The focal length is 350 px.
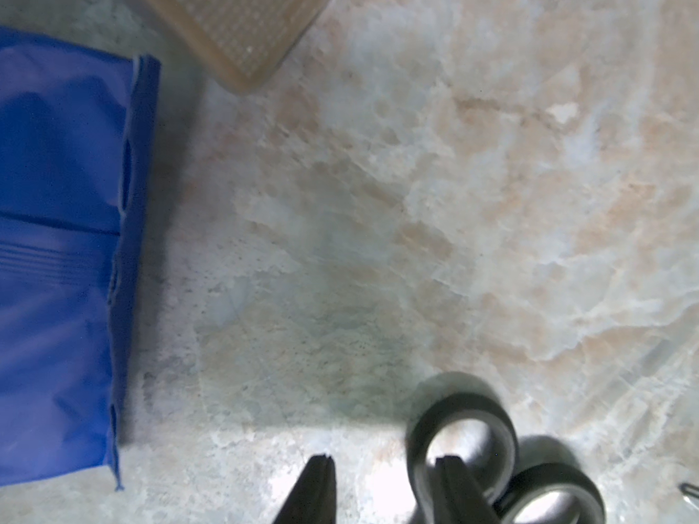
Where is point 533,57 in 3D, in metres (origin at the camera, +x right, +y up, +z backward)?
(0.051, 0.053, -0.094)

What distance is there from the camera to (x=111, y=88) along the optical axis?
0.291 feet

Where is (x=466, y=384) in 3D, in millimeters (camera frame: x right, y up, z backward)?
(37, -36, -105)

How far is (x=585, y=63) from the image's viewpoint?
9.3 cm

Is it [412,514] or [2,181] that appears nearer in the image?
[2,181]

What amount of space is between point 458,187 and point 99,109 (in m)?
0.091

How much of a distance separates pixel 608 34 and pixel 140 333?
157 mm

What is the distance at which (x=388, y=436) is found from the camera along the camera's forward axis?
110 millimetres

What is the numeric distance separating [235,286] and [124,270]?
0.090 ft

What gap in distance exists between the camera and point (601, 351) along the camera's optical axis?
0.100 metres

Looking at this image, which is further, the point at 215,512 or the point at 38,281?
the point at 215,512

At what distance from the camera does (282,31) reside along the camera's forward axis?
8.8 centimetres

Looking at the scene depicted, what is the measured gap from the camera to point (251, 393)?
0.113 meters

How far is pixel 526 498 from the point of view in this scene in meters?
0.098

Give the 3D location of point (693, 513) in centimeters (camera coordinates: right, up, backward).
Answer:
(11.2, -7.7, -10.1)

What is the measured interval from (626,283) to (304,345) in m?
0.098

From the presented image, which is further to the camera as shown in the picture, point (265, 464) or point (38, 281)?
point (265, 464)

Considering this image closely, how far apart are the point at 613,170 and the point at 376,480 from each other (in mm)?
114

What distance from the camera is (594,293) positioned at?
98 millimetres

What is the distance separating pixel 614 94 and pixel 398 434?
113 millimetres

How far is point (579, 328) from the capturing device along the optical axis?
0.100 meters
